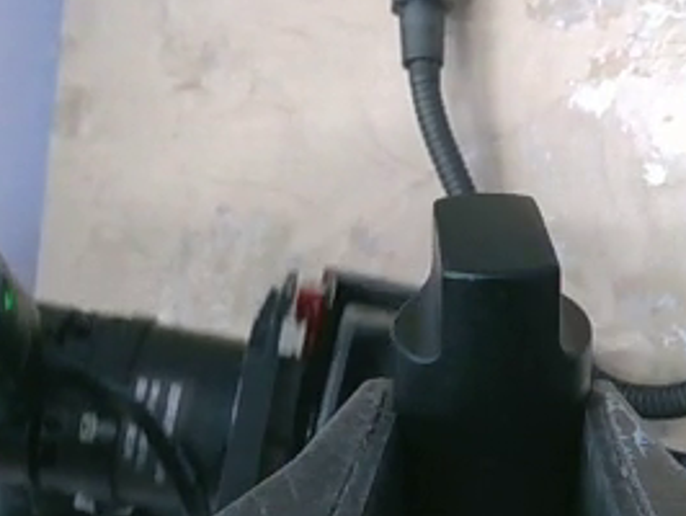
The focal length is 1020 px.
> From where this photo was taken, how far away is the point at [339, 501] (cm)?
9.8 cm
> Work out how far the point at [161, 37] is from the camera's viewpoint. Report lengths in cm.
72.4 cm
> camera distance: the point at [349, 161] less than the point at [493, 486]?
no
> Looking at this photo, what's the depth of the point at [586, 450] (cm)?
11.6 cm
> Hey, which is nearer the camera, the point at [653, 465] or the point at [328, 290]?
the point at [653, 465]
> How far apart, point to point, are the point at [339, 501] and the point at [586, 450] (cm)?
3.4 cm
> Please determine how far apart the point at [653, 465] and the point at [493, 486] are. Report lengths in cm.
2.5 cm
